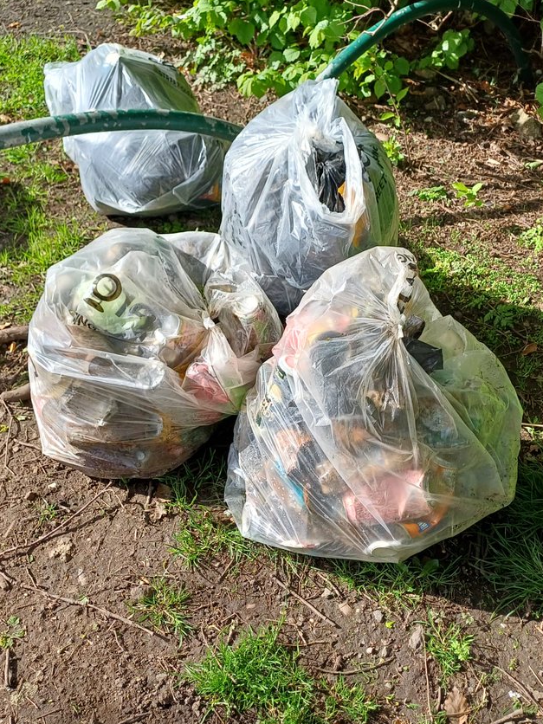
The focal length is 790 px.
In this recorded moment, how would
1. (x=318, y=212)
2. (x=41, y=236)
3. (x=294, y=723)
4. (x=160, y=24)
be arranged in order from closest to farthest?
1. (x=294, y=723)
2. (x=318, y=212)
3. (x=41, y=236)
4. (x=160, y=24)

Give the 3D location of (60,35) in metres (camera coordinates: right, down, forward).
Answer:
(-1.25, -1.94, 4.64)

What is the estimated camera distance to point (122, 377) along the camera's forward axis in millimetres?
2257

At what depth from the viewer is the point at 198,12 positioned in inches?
164

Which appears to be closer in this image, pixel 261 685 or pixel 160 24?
pixel 261 685

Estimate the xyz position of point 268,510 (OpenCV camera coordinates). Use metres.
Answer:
(-0.01, 0.42, 2.25)

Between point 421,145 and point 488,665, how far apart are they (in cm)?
261

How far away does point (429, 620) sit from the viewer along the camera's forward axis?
7.29ft

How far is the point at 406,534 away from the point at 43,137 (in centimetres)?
168

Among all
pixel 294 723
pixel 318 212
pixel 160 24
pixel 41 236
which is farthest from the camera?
pixel 160 24

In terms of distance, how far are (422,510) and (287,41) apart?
3.00 metres

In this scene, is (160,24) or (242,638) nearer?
(242,638)

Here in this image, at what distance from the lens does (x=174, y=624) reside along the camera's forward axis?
2211 mm

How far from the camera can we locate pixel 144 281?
2331mm

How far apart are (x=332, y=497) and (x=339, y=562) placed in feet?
1.02

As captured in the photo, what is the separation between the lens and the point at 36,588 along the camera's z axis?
2293 millimetres

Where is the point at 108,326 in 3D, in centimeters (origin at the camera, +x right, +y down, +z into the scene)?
(-47, -10, 227)

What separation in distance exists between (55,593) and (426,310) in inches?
52.5

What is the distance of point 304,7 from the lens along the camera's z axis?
12.6 feet

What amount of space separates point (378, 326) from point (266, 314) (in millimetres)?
486

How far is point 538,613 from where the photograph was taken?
88.3 inches

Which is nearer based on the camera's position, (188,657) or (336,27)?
(188,657)

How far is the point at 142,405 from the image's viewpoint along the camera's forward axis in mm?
2304
